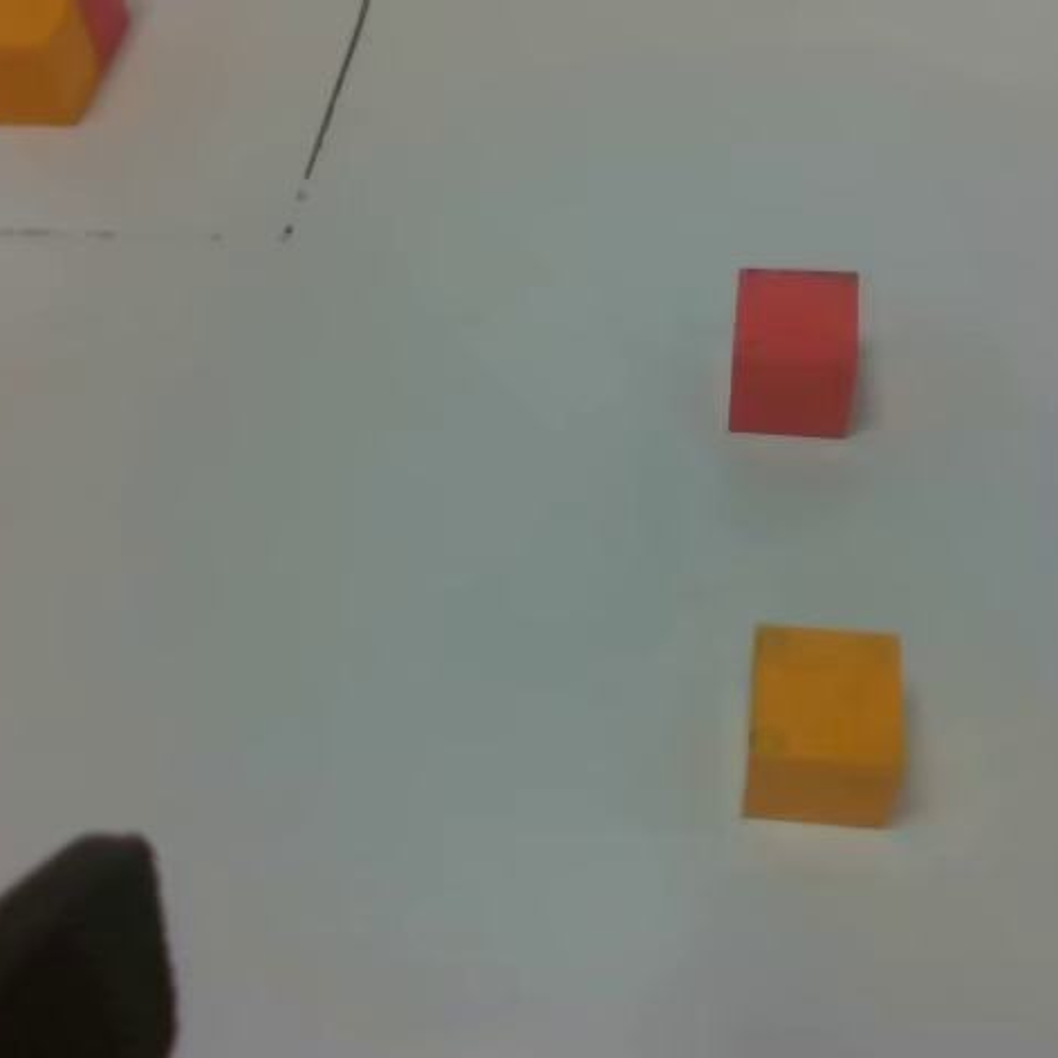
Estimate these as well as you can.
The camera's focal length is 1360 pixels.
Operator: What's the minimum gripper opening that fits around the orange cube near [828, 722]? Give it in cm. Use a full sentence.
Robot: The span of the orange cube near [828, 722] from edge to edge is 4.0 cm.
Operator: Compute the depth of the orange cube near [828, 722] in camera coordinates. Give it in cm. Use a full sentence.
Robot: The estimated depth of the orange cube near [828, 722] from the camera is 35.7 cm.
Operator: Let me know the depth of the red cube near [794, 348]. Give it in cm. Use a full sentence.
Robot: Looking through the camera, the red cube near [794, 348] is about 43.9 cm away.
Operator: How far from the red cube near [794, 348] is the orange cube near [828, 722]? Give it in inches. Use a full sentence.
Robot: As the crow flies, the orange cube near [828, 722] to the red cube near [794, 348] is 5.4 in.
